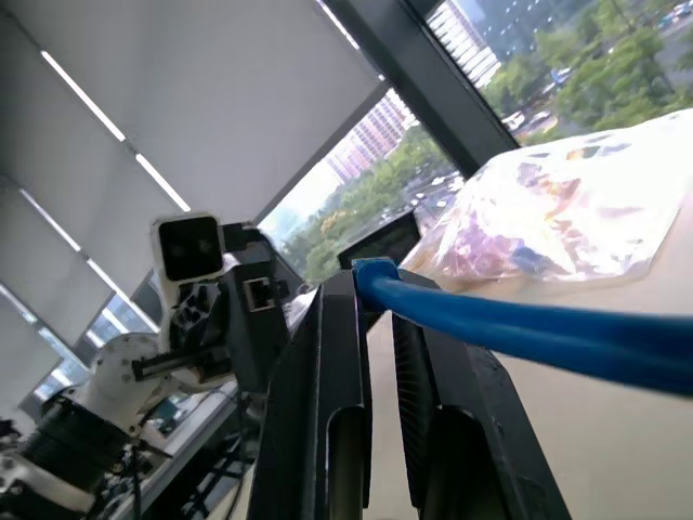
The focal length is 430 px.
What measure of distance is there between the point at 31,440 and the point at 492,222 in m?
0.47

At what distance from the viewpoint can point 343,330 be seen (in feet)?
0.24

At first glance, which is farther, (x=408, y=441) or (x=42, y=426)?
(x=42, y=426)

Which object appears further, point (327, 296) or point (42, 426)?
point (42, 426)

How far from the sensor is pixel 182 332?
239 mm

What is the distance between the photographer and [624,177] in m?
0.40

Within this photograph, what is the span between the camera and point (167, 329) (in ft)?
0.84

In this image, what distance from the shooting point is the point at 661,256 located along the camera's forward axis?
0.31 meters

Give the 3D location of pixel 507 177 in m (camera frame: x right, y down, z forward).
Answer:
(0.210, -0.104, 0.538)

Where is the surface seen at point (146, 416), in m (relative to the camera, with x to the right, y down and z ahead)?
(-0.146, 0.118, 0.319)

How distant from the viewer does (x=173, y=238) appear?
0.27 m

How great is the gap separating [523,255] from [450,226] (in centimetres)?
15.2

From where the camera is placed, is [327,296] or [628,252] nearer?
[327,296]

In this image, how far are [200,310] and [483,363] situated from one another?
0.18m

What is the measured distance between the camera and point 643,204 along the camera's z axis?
1.177 ft

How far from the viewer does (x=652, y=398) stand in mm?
231

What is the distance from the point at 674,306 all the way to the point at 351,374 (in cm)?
29.5

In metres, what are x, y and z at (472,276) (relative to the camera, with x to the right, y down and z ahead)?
(0.153, 0.020, 0.498)

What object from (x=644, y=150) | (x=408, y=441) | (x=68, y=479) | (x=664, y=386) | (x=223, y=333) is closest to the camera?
(x=664, y=386)

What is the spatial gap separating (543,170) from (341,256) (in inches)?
26.09

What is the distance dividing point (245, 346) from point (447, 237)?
425 mm

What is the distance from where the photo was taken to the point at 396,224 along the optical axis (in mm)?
1001

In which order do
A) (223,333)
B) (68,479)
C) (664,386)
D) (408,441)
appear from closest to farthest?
(664,386), (408,441), (223,333), (68,479)
